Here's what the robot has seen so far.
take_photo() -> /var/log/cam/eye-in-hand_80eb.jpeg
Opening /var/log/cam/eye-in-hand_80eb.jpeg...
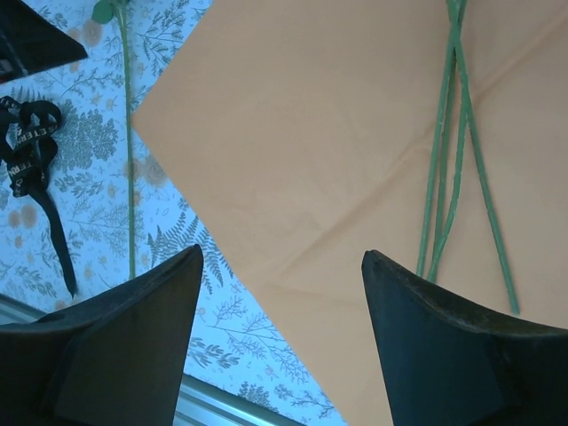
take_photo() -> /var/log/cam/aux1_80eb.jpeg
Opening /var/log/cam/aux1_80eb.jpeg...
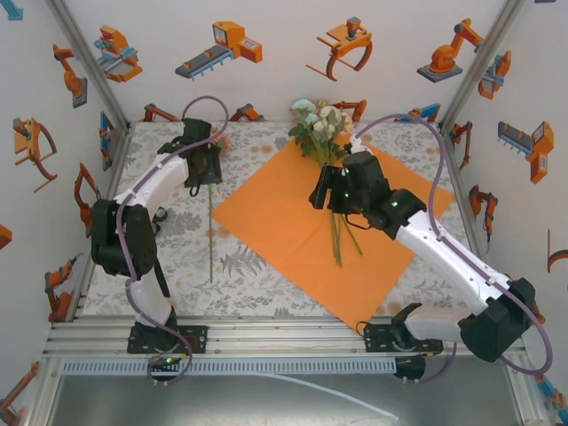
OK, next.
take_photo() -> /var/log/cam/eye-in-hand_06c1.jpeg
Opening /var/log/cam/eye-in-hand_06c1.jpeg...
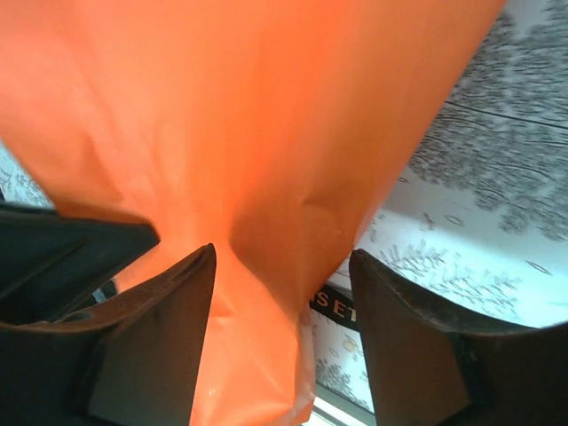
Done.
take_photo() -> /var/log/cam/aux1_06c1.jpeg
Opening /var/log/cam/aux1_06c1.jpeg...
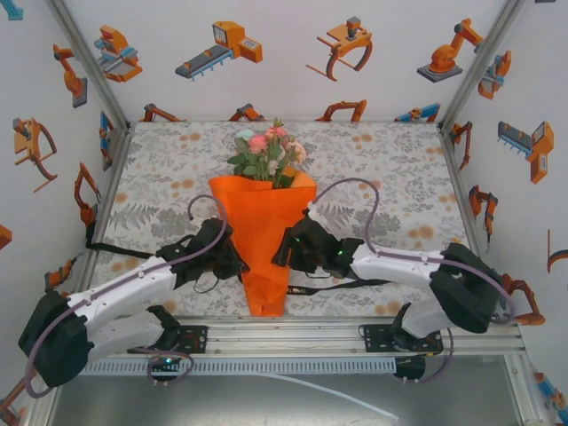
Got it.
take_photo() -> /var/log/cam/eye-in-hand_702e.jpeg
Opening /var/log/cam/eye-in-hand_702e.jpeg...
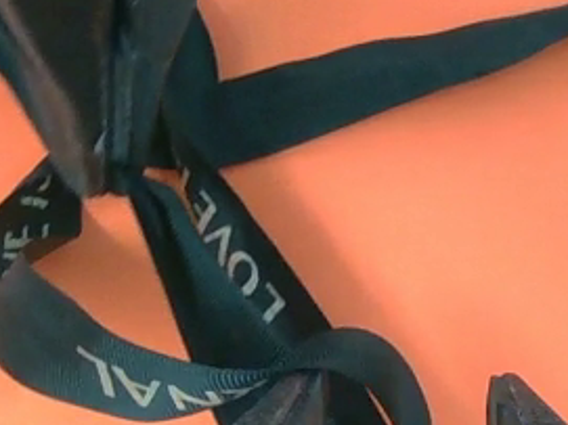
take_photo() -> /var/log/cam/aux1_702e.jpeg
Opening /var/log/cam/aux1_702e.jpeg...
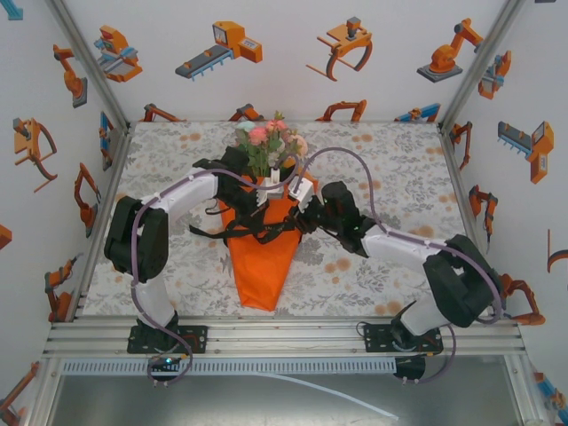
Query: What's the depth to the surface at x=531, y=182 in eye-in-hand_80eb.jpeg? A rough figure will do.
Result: 28 cm
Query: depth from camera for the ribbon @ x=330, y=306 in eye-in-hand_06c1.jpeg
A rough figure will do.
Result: 21 cm
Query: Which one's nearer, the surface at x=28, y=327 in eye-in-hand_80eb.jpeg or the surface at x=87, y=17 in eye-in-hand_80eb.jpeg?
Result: The surface at x=28, y=327 in eye-in-hand_80eb.jpeg
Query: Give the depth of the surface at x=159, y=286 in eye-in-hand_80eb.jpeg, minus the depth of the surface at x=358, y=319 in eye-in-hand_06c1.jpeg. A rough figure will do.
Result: -4 cm
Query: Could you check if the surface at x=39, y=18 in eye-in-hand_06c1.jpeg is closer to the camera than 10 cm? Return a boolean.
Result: False
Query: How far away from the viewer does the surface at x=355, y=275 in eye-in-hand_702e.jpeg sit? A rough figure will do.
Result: 22 cm
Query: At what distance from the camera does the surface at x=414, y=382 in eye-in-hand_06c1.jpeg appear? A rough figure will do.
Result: 8 cm
